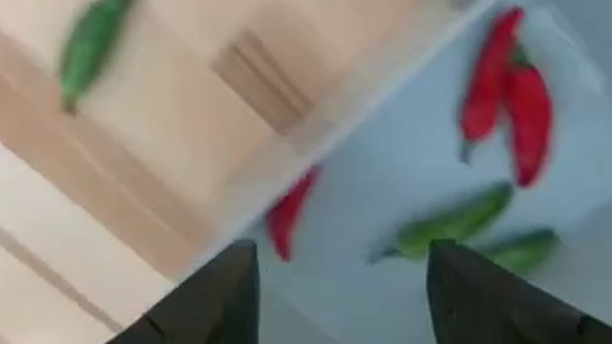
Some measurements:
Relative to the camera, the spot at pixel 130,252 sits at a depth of 275 millimetres.
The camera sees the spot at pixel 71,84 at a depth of 230 millimetres.
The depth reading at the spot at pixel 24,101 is 245 millimetres.
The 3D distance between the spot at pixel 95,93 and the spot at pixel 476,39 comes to 157 millimetres.
